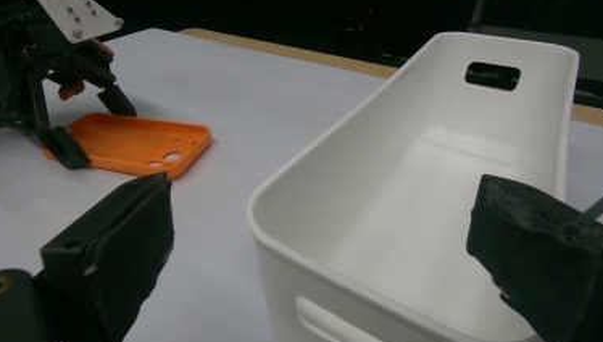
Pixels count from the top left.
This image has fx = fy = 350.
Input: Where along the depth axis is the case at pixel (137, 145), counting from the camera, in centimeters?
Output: 33.1 cm
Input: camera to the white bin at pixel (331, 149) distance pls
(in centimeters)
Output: 17.4 cm
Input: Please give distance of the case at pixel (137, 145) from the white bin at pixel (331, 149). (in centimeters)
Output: 23.4 cm
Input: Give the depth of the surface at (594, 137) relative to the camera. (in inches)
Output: 13.7 in
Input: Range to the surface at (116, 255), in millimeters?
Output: 65 mm
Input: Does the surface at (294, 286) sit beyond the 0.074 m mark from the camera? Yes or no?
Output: Yes
